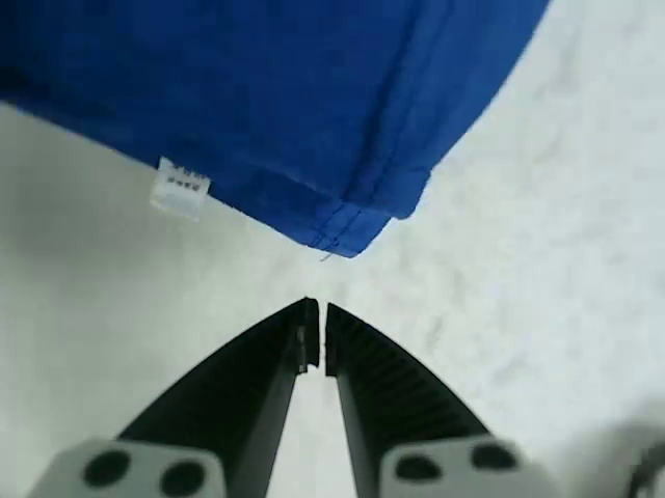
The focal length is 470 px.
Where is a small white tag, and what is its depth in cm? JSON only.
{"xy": [179, 186], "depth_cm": 15.0}
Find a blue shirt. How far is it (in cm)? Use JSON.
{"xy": [260, 93], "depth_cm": 13.7}
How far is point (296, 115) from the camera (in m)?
0.14
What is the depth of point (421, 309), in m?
0.17
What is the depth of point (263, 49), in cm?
13.1
